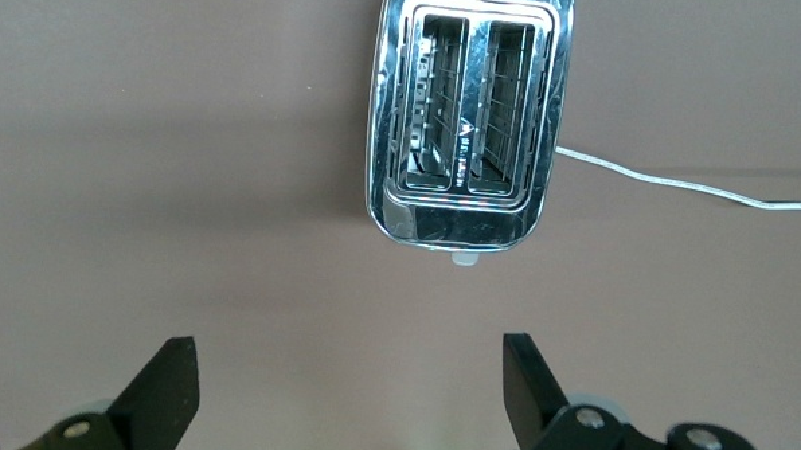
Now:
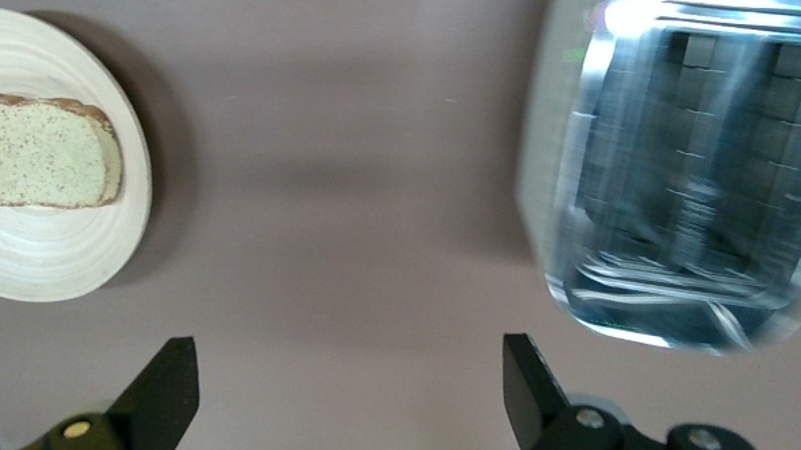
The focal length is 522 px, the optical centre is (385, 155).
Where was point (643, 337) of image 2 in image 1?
[439, 244]
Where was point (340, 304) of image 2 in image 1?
[226, 269]
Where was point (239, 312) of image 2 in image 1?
[134, 285]
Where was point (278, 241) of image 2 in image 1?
[168, 216]
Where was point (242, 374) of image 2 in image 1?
[138, 344]
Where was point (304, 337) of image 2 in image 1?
[195, 303]
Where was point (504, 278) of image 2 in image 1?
[364, 236]
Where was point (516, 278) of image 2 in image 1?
[374, 235]
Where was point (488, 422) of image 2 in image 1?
[360, 365]
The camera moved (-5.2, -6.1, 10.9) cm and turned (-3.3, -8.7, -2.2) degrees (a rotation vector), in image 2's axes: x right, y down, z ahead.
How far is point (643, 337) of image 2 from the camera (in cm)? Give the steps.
In image 1: (439, 244)
Lens distortion: small
With the camera's turn undone = (439, 244) rotated by (3.3, 8.7, 2.2) degrees = (517, 219)
Shift in x = 517 − 643 = -126 px
Pixels from centre = 517 − 385 = 132 px
Depth = (focal length × move right − pixels from centre × move ahead) / shift = (522 × (-5.2) − 132 × 10.9) / (-126) = (-2714.4 − 1438.8) / (-126) = -4153.2 / (-126) = 33.0 cm
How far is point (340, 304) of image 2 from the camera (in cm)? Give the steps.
In image 1: (226, 269)
Lens distortion: small
With the camera's turn undone = (226, 269) rotated by (3.3, 8.7, 2.2) degrees = (307, 230)
Shift in y = 230 − 304 = -74 px
Pixels from centre = 230 − 155 = 75 px
Depth = (focal length × move down − pixels from centre × move ahead) / shift = (522 × (-6.1) − 75 × 10.9) / (-74) = (-3184.2 − 817.5) / (-74) = -4001.7 / (-74) = 54.1 cm
